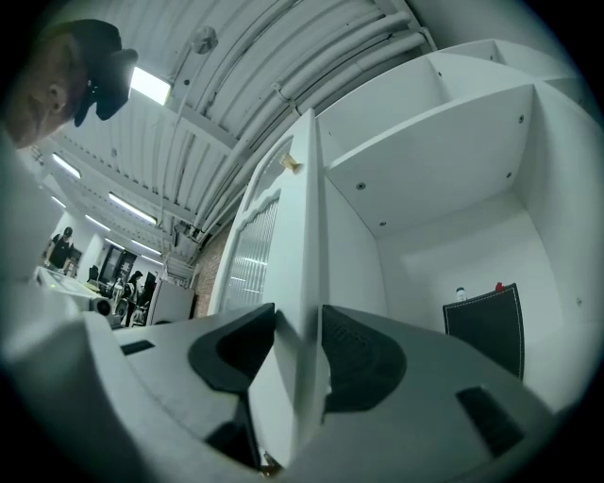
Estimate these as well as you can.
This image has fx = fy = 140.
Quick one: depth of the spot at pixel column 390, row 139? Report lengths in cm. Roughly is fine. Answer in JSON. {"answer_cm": 14}
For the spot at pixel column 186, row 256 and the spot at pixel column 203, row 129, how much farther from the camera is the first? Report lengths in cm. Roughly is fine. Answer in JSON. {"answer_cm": 288}
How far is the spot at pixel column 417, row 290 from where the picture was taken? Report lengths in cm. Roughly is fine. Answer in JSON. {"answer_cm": 23}
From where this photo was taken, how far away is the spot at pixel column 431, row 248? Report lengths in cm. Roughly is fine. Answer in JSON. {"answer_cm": 24}
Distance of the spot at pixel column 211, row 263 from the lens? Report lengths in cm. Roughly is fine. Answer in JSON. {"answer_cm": 180}
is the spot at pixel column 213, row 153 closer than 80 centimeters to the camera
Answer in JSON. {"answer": false}
